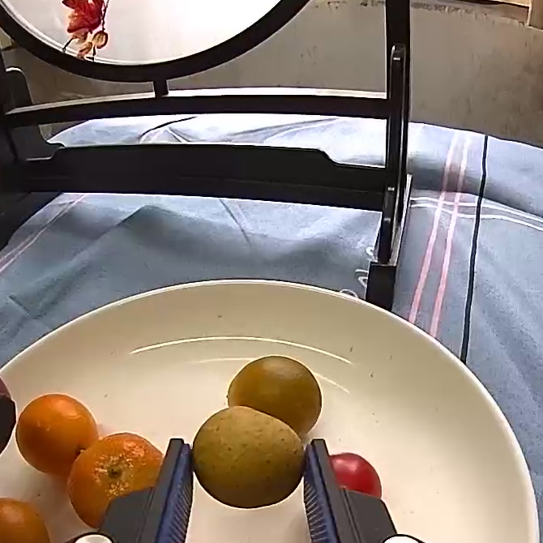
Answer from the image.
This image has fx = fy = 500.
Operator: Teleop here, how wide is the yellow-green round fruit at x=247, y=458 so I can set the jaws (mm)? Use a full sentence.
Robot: The real-world width of the yellow-green round fruit at x=247, y=458 is close to 27 mm.
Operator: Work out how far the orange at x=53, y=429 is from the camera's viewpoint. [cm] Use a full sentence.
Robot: From the lens, the orange at x=53, y=429 is about 20.2 cm away.
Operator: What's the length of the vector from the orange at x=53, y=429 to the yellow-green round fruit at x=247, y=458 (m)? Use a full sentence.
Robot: From the orange at x=53, y=429 to the yellow-green round fruit at x=247, y=458 it is 0.125 m.
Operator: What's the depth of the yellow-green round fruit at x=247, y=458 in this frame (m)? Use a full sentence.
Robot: Relative to the camera, the yellow-green round fruit at x=247, y=458 sits at a depth of 0.111 m.
